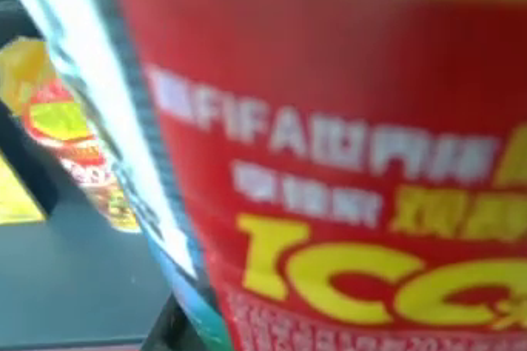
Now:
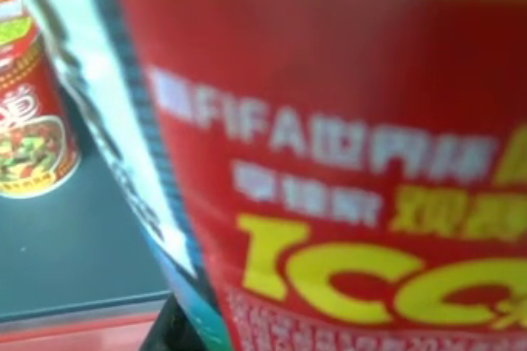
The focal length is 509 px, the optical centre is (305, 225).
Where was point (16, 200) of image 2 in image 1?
[130, 235]
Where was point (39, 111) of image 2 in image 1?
hidden
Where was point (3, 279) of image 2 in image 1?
[116, 305]
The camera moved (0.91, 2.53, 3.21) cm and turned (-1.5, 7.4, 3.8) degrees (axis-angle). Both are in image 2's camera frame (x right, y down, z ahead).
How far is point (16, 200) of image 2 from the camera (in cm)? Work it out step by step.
Match in image 1: (130, 235)
Lens distortion: small
Corrected for the turn = (130, 235) rotated by (1.5, -7.4, -3.8) degrees = (53, 236)
Disparity in x = 53 - 16 = 37 px
Pixels from centre = 53 - 305 = -252 px
Depth = (focal length · move right - pixels from centre · move ahead) / disparity = (509 · 0.91 - (-252) · 3.21) / 37 = (463.19 - (-808.92)) / 37 = 1272.11 / 37 = 34.4 cm
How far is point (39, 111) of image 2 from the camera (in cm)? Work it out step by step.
Match in image 1: hidden, so can't triangulate
Depth by eye ≈ 30.8 cm
